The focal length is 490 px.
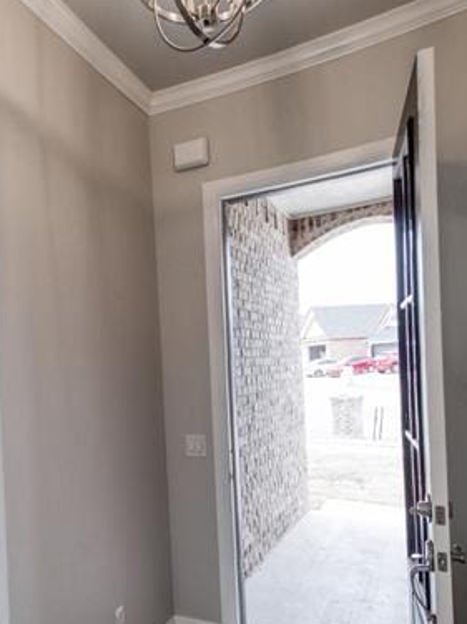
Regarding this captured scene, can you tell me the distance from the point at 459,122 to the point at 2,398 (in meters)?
2.09

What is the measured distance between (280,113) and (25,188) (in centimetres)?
133

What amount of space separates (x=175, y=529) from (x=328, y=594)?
49.3 inches

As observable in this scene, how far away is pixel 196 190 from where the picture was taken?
267 cm

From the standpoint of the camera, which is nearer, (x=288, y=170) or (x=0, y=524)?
(x=0, y=524)

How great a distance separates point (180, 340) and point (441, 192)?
53.5 inches

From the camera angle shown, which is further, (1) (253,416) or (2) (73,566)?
(1) (253,416)

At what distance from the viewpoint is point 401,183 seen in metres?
2.09

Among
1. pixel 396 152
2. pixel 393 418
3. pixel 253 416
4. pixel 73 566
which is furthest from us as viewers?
pixel 393 418

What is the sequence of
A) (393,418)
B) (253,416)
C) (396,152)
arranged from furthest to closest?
(393,418)
(253,416)
(396,152)

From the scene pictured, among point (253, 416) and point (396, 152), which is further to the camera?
point (253, 416)

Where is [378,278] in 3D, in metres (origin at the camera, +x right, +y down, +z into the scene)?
(1.81, -0.37, 6.88)

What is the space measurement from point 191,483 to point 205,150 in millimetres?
1749

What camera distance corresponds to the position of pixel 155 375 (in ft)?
8.56

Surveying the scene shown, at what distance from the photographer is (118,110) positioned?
8.17 ft

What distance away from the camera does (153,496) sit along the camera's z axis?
2468 millimetres

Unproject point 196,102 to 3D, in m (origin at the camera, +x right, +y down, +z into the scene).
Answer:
(-0.22, -1.06, 2.70)

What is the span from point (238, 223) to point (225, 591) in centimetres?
250

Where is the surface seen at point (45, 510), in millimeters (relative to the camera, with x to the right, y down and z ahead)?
(-707, 744, 1684)

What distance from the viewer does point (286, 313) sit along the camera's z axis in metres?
5.01

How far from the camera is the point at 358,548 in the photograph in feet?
13.0

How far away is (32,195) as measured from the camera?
1817 mm

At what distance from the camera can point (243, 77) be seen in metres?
2.60
